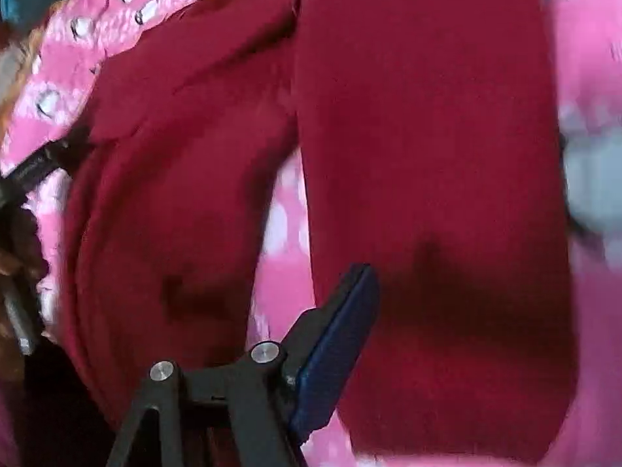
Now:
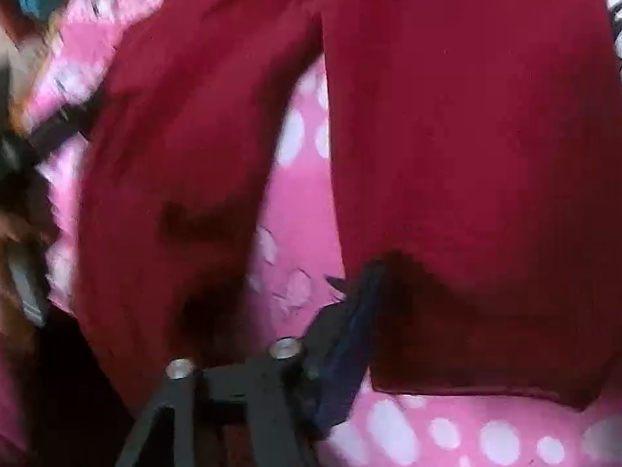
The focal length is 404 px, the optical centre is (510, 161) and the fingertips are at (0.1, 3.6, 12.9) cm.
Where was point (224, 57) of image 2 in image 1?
[205, 127]
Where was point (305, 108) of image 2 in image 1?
[287, 202]
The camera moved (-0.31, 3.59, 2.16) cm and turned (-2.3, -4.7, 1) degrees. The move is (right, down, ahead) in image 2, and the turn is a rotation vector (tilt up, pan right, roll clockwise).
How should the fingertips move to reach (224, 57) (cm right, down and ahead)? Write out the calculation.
Same point in image 1: (205, 127)
Lens distortion: too large to triangulate
Depth by eye ≈ 16.4 cm
Right of the camera ≈ -14.6 cm
Down from the camera ≈ -5.3 cm
From the fingertips = (right, down, depth) - fingertips = (-14.6, -5.3, 16.4) - (0.1, 3.6, 12.9) = (-14.7, -8.9, 3.5) cm
Is that point where the fingertips would close? no
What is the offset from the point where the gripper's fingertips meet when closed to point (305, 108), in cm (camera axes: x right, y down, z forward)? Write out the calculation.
Same point in image 1: (287, 202)
Lens distortion: too large to triangulate
Depth by eye ≈ 15.4 cm
Right of the camera ≈ -8.6 cm
Down from the camera ≈ -2.2 cm
From the fingertips = (right, down, depth) - fingertips = (-8.6, -2.2, 15.4) - (0.1, 3.6, 12.9) = (-8.7, -5.8, 2.5) cm
Is that point where the fingertips would close? no
